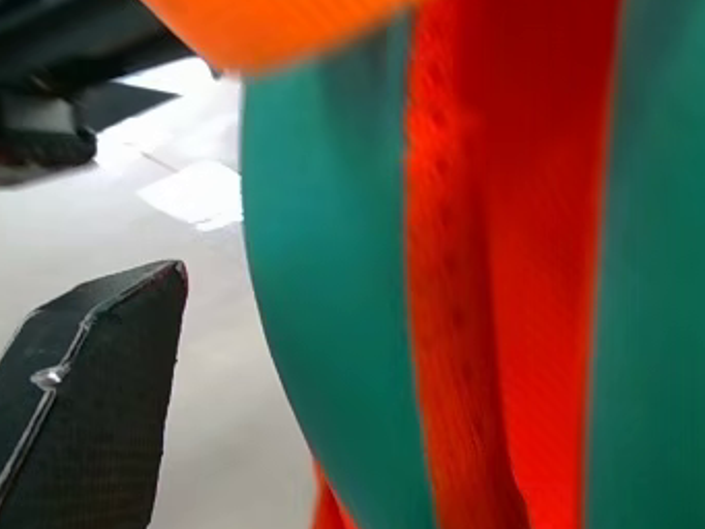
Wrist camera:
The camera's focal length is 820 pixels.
quick check: point (x=83, y=91) or point (x=408, y=271) closer to cam?
=> point (x=408, y=271)
Depth-wise, point (x=495, y=521) or point (x=195, y=215): which comes first?
=> point (x=495, y=521)
How far is point (x=83, y=91) located from point (x=495, y=521)?
=> 12.9 centimetres
If you measured straight from point (x=408, y=271) to point (x=437, y=232) with a ruler, what would you get?
=> 0.5 centimetres
Let me know whether point (x=397, y=236) is farther from the camera than 5 centimetres.
=> yes
Give me the depth of point (x=52, y=430).
=> 6.7 centimetres
